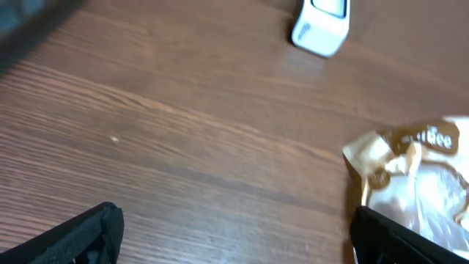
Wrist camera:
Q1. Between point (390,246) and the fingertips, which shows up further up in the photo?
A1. the fingertips

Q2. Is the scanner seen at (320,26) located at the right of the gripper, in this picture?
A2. yes

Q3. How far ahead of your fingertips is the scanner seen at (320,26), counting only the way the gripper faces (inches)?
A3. 14.7 in

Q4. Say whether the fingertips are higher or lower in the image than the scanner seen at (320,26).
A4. lower

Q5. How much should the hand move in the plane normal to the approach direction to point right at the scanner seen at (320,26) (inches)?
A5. right by 5.7 in, up by 2.3 in

